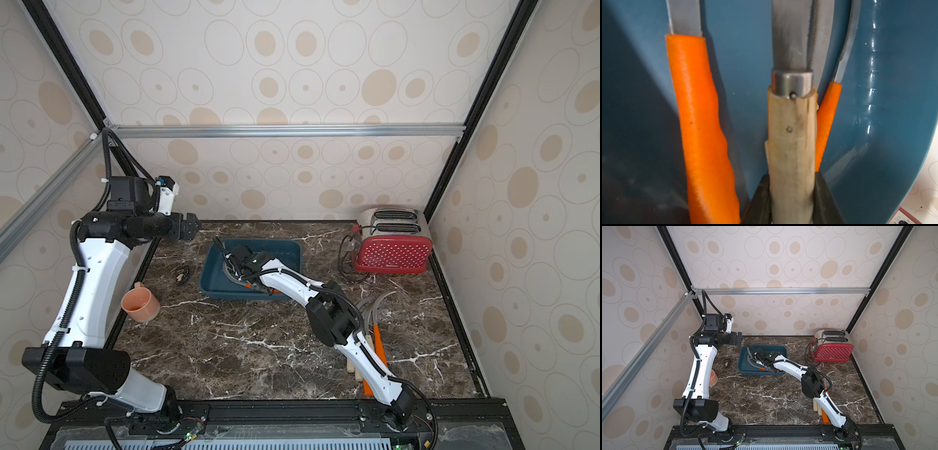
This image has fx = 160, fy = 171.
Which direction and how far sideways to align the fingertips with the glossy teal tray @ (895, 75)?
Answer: right 10.7 cm
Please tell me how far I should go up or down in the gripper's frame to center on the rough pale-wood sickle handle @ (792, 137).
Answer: up 4.5 cm
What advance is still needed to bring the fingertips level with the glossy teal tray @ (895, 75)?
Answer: about 9.2 cm
